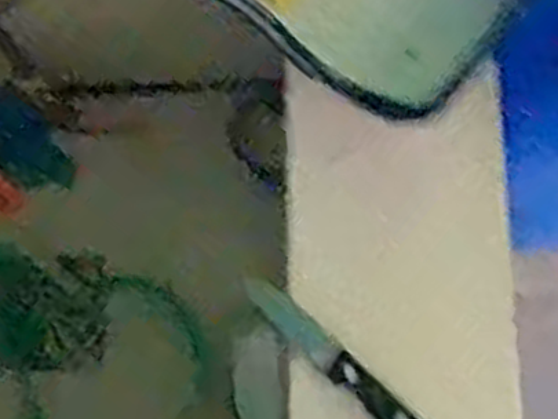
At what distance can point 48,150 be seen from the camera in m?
1.026

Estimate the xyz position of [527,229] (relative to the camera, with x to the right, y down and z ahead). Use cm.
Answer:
(21.8, 1.7, 91.6)

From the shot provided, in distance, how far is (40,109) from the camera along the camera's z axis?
3.330 ft

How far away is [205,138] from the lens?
104.4cm

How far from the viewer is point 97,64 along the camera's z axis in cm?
101.2

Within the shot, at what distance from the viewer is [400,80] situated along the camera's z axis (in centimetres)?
66.3

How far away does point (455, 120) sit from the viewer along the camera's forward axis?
0.634m

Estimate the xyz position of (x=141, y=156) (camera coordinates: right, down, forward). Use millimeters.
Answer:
(-135, -53, 1041)

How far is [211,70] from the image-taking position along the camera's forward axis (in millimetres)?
1054

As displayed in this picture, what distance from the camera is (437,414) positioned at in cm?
60.9

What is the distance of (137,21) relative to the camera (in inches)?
39.64

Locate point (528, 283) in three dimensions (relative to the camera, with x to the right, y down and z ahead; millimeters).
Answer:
(226, 66, 946)
